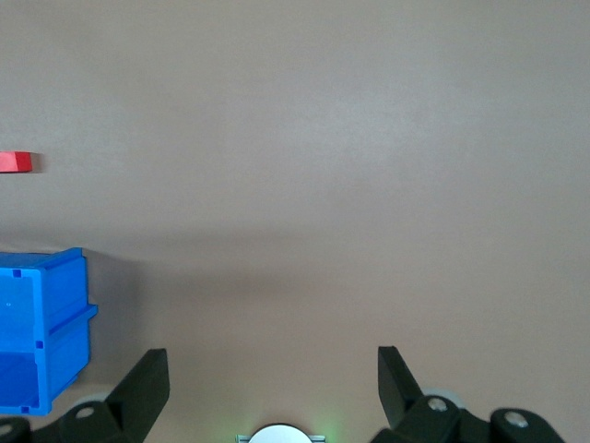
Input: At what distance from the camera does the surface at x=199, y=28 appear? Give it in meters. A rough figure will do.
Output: Estimated at 0.63 meters.
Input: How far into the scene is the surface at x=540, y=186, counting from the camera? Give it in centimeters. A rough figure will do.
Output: The depth is 66 centimeters.
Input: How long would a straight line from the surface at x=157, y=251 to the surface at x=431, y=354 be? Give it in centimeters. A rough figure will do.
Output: About 58 centimeters apart.
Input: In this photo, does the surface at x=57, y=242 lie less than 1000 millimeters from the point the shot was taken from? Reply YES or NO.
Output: YES
